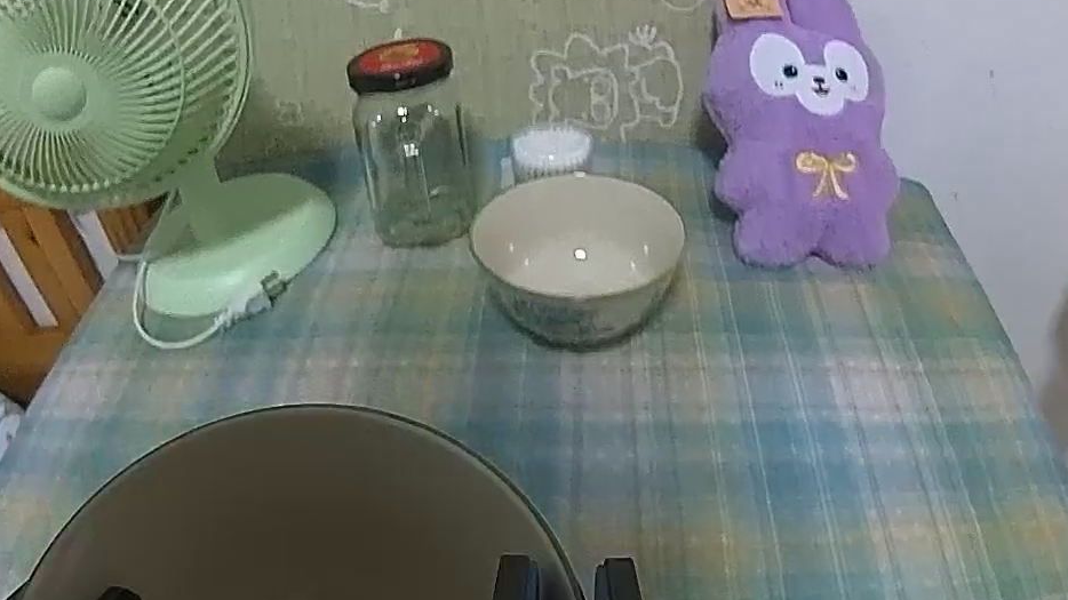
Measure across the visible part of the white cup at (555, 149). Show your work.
Actual span ≈ 5.7 cm
Edge pixels: (510, 158), (592, 142)
Span in pixels = √((592 − 510)² + (158 − 142)²) = 84 px
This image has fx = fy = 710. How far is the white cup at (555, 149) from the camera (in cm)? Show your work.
Depth = focal length × actual span ÷ span in pixels = 710 × 5.7 ÷ 84 = 48.2 cm
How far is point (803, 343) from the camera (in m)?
0.432
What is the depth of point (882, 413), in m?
0.392
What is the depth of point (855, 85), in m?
0.435
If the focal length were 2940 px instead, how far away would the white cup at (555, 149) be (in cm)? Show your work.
Depth = focal length × actual span ÷ span in pixels = 2940 × 5.7 ÷ 84 = 199.5 cm
